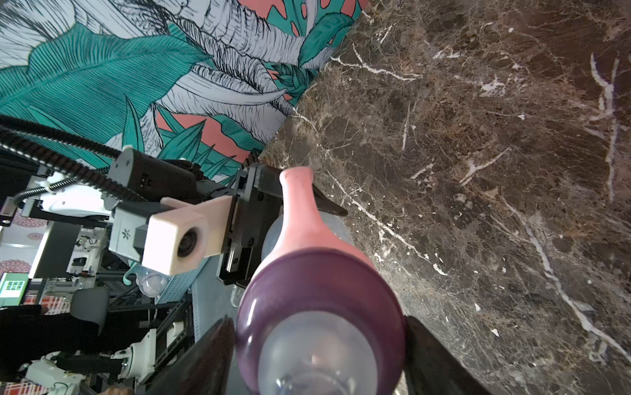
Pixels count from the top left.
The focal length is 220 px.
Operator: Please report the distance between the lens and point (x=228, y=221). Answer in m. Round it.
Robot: 0.21 m, roughly.
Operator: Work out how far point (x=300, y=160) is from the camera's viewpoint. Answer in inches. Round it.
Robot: 23 in from the camera.
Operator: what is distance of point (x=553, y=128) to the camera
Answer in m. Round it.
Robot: 0.27 m.
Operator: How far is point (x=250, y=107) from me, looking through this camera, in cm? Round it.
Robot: The depth is 67 cm.
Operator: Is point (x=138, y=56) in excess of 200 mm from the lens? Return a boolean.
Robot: true
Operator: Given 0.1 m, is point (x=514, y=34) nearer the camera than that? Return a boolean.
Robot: false
